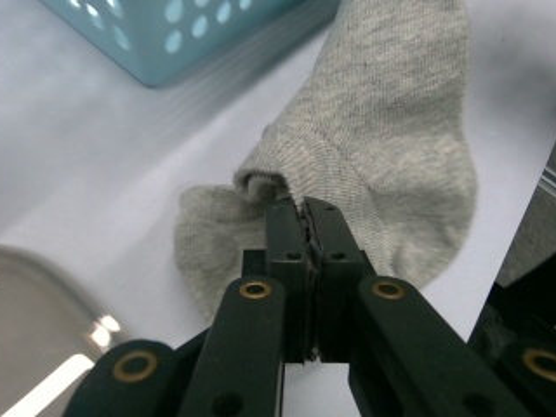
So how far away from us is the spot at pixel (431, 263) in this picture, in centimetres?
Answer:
12.7cm.
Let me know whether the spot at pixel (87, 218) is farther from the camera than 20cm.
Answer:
No
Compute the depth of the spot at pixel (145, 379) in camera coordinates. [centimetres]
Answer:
Its depth is about 5.2cm.
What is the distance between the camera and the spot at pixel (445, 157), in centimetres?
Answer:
About 11.8cm from the camera.
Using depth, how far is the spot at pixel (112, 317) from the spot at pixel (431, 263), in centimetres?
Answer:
About 10.7cm.
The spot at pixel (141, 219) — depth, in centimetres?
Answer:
Estimated at 13.9cm.
